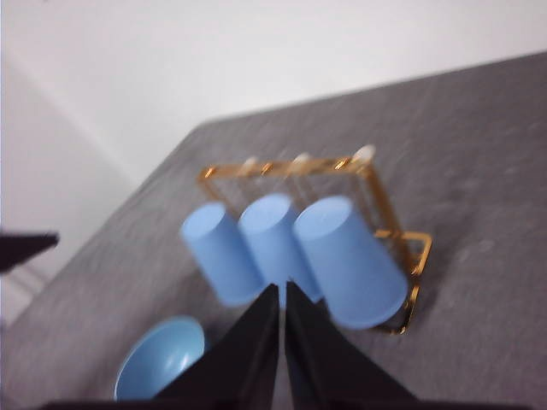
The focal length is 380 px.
the cups at [350, 260]/the cupboard at [416, 257] farther from lens = the cupboard
the bowl at [163, 363]/the point at [333, 163] farther from lens = the bowl at [163, 363]
the point at [182, 93]/the point at [300, 102] farther from lens = the point at [182, 93]
the point at [38, 374]/the point at [279, 378] farther from lens = the point at [38, 374]
